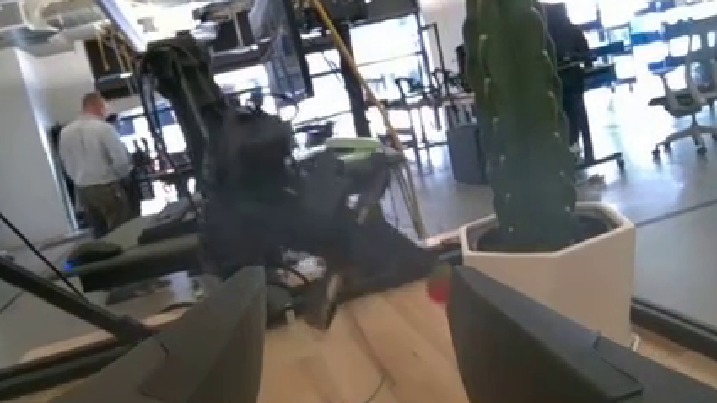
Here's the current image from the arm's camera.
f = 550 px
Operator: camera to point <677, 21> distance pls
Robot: 429.3 centimetres
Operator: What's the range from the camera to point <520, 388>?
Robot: 8.0 centimetres
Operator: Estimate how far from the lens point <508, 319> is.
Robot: 8.4 centimetres
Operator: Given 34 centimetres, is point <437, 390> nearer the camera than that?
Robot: no
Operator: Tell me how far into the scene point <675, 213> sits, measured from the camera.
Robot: 320.6 centimetres
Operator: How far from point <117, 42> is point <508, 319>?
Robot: 554.5 centimetres
